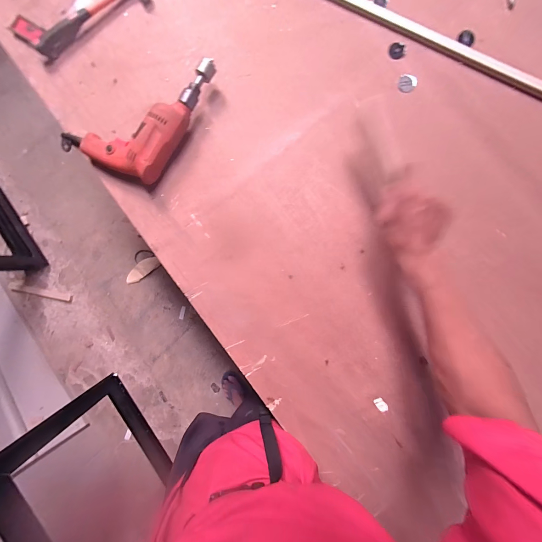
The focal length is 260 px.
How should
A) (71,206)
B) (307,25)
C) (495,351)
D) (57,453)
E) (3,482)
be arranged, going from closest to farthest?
(495,351)
(3,482)
(307,25)
(57,453)
(71,206)

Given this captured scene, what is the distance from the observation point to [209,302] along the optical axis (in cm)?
54.7

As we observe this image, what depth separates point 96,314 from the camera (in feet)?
4.657

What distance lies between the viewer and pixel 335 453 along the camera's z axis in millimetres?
512

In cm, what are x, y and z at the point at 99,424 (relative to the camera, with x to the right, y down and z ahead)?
(-88.0, 79.0, 136.3)

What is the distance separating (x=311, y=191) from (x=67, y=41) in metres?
0.624

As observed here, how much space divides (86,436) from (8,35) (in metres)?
1.565

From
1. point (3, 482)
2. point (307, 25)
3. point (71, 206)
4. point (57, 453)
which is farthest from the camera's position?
point (71, 206)

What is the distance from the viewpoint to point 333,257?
21.03 inches

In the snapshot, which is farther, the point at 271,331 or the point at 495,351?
the point at 271,331

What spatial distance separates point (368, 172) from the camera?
529 millimetres

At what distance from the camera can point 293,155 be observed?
1.803ft

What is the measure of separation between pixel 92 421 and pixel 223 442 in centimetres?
125.0

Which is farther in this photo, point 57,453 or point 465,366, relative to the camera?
point 57,453

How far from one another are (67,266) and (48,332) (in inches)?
14.59

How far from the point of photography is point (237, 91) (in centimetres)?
55.9

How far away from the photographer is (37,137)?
4.804 feet

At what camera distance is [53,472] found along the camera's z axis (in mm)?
1196

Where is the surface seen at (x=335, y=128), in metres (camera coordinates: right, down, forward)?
(0.134, -0.293, 0.545)

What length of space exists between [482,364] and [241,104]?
0.610m

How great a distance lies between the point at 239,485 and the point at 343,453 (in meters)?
0.215

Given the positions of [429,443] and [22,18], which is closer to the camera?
[429,443]

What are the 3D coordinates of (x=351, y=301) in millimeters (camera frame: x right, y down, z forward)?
(160, 61, 528)
